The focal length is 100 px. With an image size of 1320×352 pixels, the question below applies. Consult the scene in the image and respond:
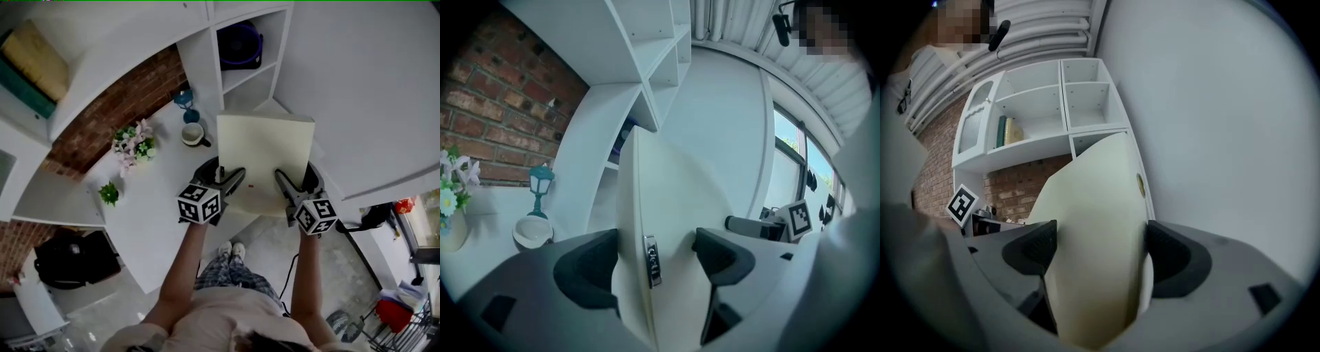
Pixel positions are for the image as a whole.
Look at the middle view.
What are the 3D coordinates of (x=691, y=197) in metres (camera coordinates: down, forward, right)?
(0.022, 0.106, 0.033)

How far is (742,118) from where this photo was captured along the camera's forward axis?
0.623 meters

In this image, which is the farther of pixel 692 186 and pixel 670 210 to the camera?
pixel 692 186

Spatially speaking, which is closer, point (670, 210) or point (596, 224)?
point (670, 210)

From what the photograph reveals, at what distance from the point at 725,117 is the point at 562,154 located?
0.947 metres

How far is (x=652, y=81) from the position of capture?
0.522m

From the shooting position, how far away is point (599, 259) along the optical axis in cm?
5.1

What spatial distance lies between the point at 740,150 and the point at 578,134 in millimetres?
866

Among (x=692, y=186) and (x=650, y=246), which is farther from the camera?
(x=692, y=186)

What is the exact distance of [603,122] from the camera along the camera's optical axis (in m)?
0.249

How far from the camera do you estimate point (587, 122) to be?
259mm

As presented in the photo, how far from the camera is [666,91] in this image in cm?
51.6

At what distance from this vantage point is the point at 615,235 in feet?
0.250

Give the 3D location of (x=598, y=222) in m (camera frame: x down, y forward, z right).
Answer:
(0.255, 0.507, -0.339)

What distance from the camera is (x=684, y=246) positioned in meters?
0.076

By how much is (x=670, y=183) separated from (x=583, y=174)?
0.848ft

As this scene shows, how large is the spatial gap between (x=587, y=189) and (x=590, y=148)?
11.0 centimetres

